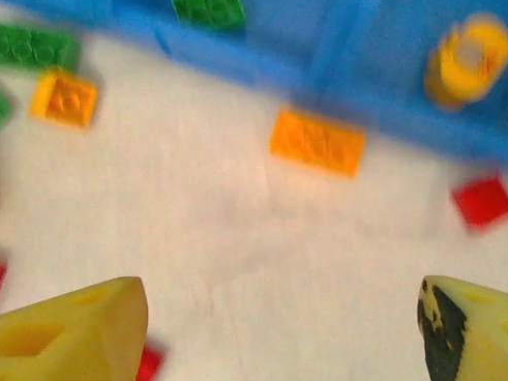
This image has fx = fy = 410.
1. Suppose the photo fades out column by column, beginning on the right. Is the green lego brick @ (9,47) gone before the middle of the picture? Format: JSON
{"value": "no"}
2. A curtain drawn across the picture starting from the left side would cover which first, the green lego brick @ (9,47) or the orange lego @ (318,142)? Format: JSON
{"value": "the green lego brick"}
3. Suppose the blue tray @ (338,38) gets flicked horizontally so it crosses the whole picture before leaving. Does it go right or left? Format: JSON
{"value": "left"}
